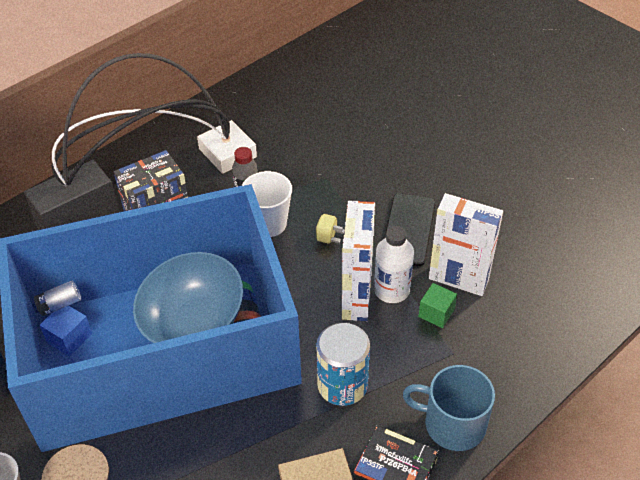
The distance from the camera to the mug at column 458, row 401 is 1.30 m.
Going straight from the mug at column 458, row 401 to the can at column 343, row 363 covers 0.20 m.
Of the can at column 343, row 363 and the charger at column 328, row 229, the one nearer the lens is the can.
The 3D distance between the charger at column 328, row 229 and pixel column 421, row 410 comes to 0.35 m.
